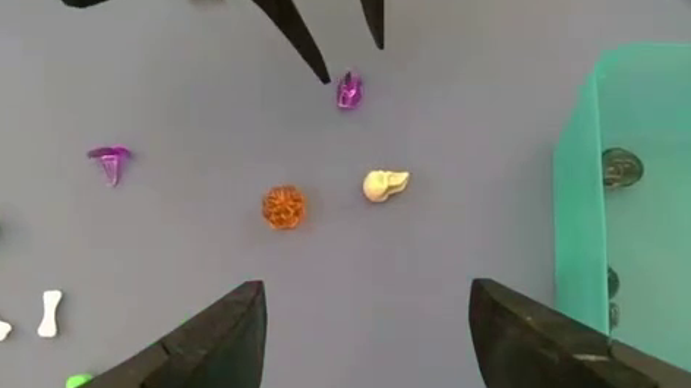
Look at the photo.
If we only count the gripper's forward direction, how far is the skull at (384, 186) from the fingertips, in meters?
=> 0.143 meters
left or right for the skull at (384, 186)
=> right
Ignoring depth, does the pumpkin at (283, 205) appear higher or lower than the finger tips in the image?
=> higher
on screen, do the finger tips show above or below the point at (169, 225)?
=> below
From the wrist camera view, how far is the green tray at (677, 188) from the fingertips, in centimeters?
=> 21.9 centimeters
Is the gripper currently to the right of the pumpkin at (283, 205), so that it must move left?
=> yes
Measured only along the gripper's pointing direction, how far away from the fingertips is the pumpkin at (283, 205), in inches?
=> 5.7 inches
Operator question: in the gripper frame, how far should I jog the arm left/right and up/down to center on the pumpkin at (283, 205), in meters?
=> left 0.032 meters; down 0.022 meters
